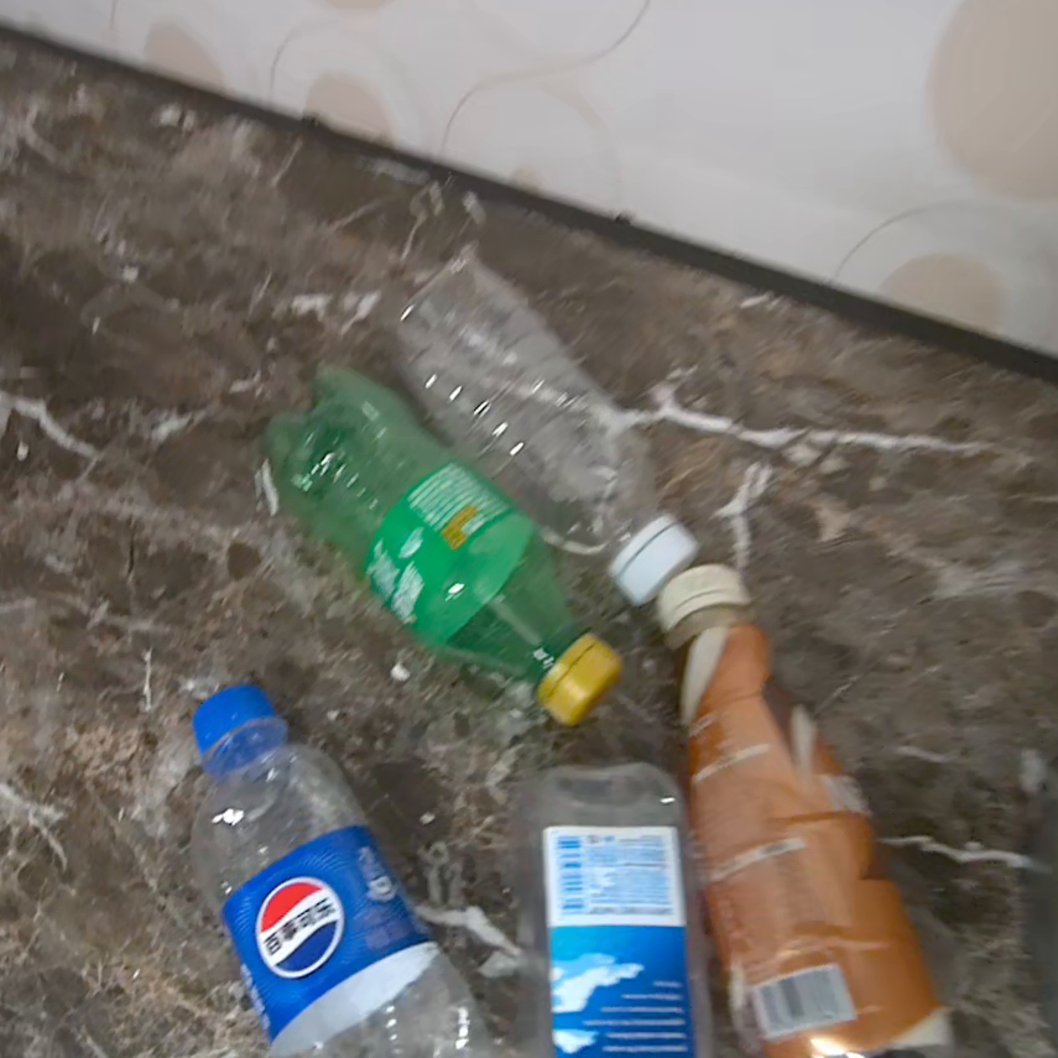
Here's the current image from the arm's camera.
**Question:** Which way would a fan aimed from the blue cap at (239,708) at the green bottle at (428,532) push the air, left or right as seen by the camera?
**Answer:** right

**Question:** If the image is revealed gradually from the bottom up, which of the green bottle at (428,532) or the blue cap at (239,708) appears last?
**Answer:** the green bottle

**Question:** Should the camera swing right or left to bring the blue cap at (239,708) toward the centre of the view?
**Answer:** left

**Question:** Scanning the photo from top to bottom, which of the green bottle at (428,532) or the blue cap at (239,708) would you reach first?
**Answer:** the green bottle

